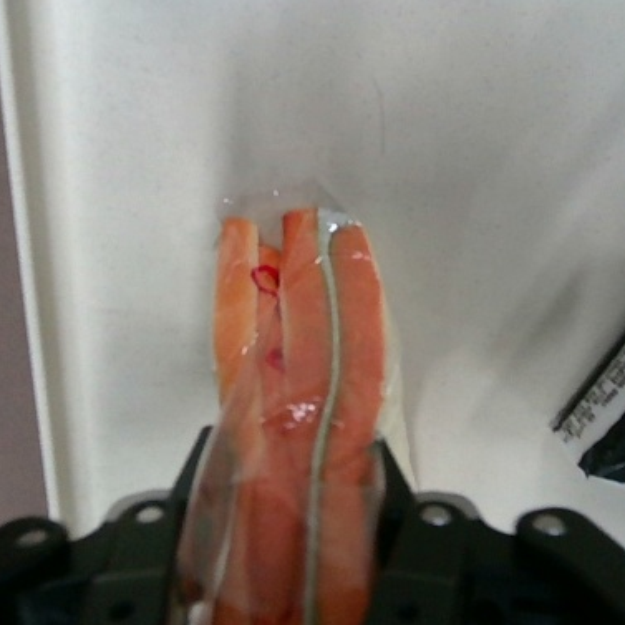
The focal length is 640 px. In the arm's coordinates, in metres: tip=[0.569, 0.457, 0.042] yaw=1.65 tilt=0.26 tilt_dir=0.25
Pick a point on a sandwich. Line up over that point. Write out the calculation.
Sandwich: at (299, 319)
Spot straight below the gripper: (298, 455)
Offset right in the picture ≈ 0.001 m
Offset up in the picture ≈ 0.025 m
Picture right, in the arm's axes = (cos(yaw), sin(yaw)) = (cos(1.65), sin(1.65)) = (-0.079, 0.997)
Picture up, in the arm's axes = (-sin(yaw), cos(yaw)) = (-0.997, -0.079)
Move = offset right * picture right + offset up * picture up = 0.001 * (-0.079, 0.997) + 0.025 * (-0.997, -0.079) = (-0.025, -0.001) m
New position = tip + move = (0.569, 0.457) + (-0.025, -0.001) = (0.544, 0.456) m
Distance to move = sqrt((-0.025)^2 + (-0.001)^2) = 0.025 m
Already lined up (within 0.02 m)? 0.025 >= 0.02, so no
